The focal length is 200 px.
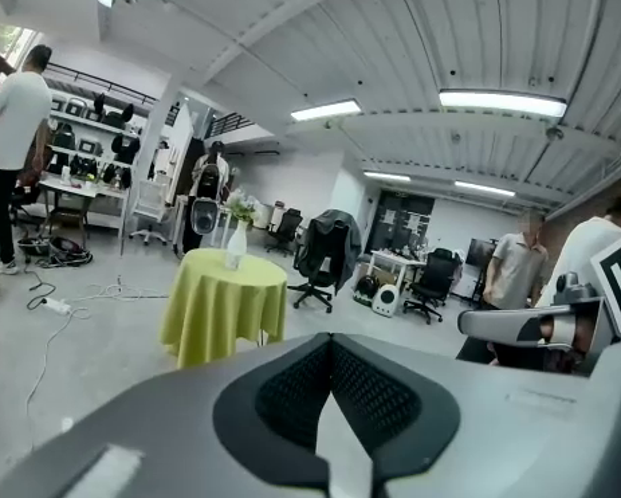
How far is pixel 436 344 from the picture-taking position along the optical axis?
199.1cm

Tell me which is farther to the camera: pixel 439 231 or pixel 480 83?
pixel 439 231

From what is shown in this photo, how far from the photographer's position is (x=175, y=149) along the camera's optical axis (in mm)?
4847

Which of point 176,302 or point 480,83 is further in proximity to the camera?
point 480,83

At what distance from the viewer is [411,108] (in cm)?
223.6

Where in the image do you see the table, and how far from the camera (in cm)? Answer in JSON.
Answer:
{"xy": [224, 304], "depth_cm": 75.8}

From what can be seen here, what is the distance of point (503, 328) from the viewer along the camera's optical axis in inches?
5.03

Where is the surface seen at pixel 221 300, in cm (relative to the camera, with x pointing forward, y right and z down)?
(75.4, -34.5, 19.9)

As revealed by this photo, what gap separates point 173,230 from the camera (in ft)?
9.515

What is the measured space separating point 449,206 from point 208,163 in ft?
17.904

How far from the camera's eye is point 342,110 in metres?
2.258

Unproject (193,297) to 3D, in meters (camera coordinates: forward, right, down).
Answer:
(0.739, -0.459, 0.192)

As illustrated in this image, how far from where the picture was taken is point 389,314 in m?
2.446

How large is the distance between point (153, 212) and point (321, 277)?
8.033ft

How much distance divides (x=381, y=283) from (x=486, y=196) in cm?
377.3

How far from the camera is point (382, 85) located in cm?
199.9

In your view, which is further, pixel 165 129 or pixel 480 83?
pixel 165 129

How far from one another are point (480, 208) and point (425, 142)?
8.942 ft
